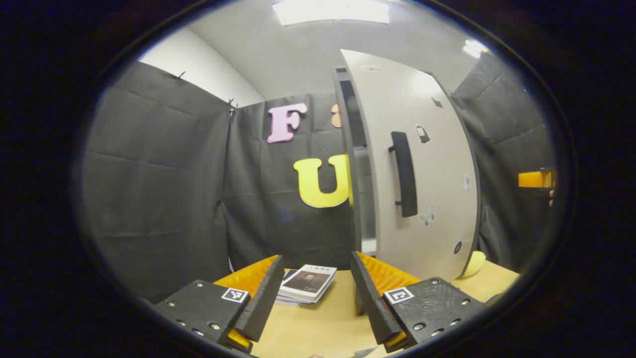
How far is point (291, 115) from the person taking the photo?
105.6 cm

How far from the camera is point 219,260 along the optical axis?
765 millimetres

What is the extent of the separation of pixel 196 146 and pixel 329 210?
95.5cm

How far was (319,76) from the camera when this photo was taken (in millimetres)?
2043

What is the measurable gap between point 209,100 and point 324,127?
3.042ft

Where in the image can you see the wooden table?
(308, 328)

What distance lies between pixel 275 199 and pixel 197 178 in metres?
0.524

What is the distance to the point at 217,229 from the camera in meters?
0.843

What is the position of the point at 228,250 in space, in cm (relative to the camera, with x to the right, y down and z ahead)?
(-63.1, 57.2, 91.1)

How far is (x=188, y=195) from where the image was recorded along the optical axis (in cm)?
68.3

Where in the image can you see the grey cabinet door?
(437, 199)

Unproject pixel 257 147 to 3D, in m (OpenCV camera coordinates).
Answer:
(-0.413, -0.262, 1.026)

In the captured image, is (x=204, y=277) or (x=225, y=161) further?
(x=225, y=161)

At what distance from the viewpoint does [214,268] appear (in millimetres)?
697

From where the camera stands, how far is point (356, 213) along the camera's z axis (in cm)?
35.5

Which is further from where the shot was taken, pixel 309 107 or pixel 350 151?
pixel 309 107

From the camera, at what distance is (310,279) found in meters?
0.556

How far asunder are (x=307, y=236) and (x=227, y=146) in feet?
3.007

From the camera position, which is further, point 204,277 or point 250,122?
point 250,122
